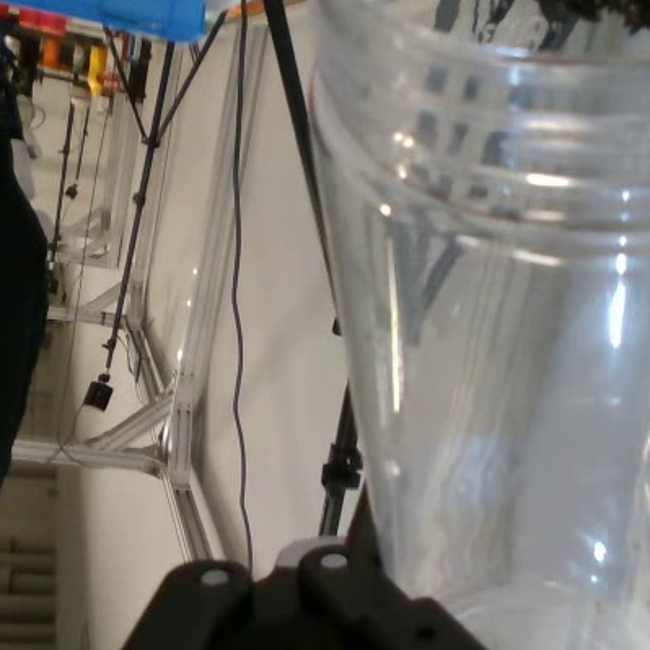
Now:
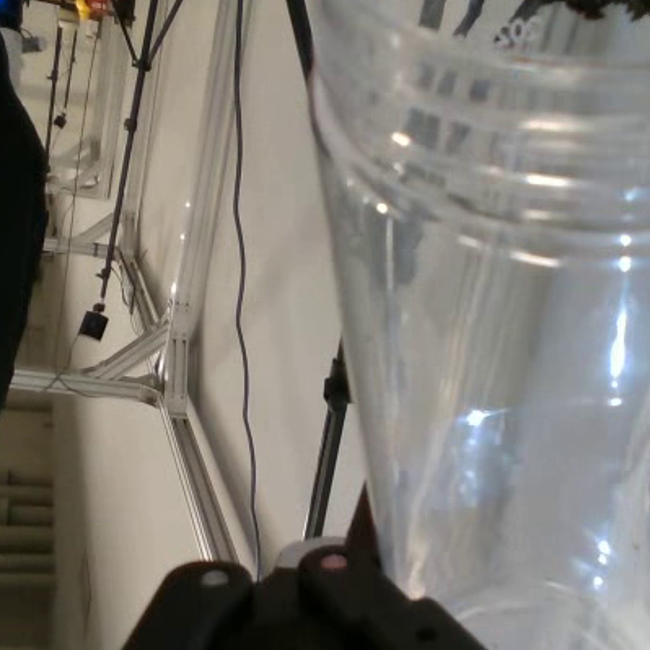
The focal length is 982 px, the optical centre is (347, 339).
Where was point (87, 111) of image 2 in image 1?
[97, 183]
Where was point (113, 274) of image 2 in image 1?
[119, 344]
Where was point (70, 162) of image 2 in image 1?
[81, 231]
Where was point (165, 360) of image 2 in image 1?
[169, 431]
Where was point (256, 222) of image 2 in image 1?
[261, 294]
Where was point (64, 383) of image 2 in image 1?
[68, 454]
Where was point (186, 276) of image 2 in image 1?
[191, 346]
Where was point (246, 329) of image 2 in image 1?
[250, 401]
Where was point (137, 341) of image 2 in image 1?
[142, 411]
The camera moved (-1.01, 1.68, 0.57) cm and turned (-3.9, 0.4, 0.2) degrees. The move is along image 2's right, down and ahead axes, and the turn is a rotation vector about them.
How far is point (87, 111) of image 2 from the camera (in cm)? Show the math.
Match in image 1: (97, 183)
Lens distortion: small
Without the rotation = (97, 183) rotated by (3.9, -0.4, -0.2) degrees = (86, 114)
Shift in y = 114 - 111 = 3 px, too small to triangulate
Depth ≈ 685.6 cm
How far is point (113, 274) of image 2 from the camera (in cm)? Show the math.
Match in image 1: (119, 344)
Lens distortion: small
Without the rotation = (119, 344) rotated by (3.9, -0.4, -0.2) degrees = (111, 278)
Shift in y = 278 - 274 = 4 px, too small to triangulate
Depth ≈ 524.2 cm
